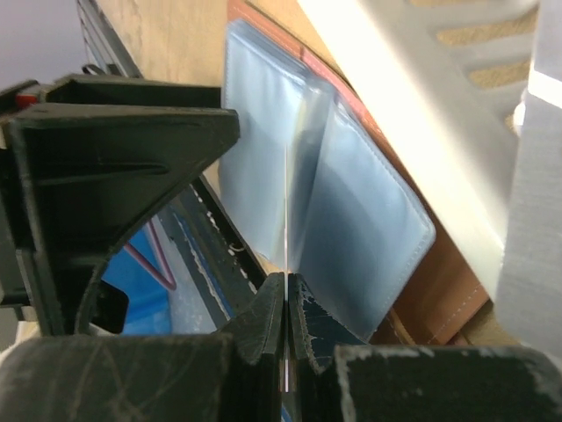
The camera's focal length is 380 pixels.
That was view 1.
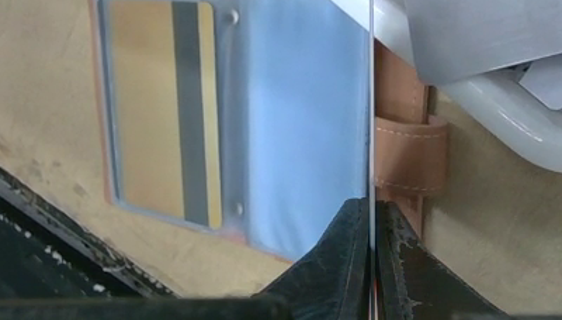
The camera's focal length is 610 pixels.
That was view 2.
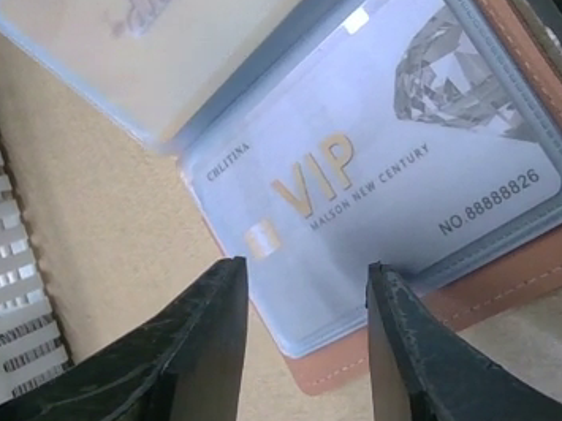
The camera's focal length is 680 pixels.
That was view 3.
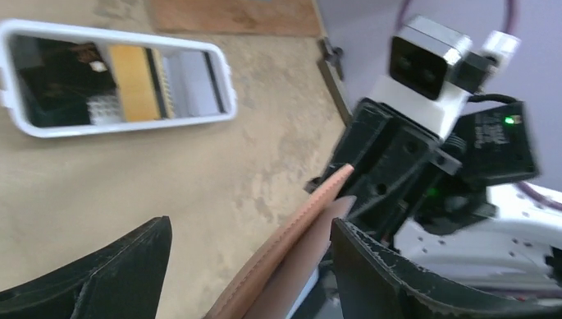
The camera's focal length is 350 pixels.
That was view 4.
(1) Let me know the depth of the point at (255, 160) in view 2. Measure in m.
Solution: Around 0.225 m
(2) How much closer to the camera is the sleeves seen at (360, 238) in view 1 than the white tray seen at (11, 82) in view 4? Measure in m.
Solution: 0.157 m
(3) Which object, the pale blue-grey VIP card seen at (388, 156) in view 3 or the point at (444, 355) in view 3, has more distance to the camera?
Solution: The pale blue-grey VIP card seen at (388, 156) in view 3
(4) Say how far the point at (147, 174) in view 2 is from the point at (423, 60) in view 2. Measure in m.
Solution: Around 0.151 m
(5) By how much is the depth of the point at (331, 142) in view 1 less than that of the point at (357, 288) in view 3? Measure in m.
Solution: 0.024 m
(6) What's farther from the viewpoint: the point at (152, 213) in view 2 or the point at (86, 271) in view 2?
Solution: The point at (86, 271) in view 2
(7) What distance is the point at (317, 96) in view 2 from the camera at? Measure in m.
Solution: Around 0.199 m
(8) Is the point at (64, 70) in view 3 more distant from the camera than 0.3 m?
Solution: No
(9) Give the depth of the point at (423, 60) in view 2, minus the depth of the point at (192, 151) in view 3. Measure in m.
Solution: -0.044 m
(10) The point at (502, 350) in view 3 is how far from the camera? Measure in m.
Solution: Around 0.151 m
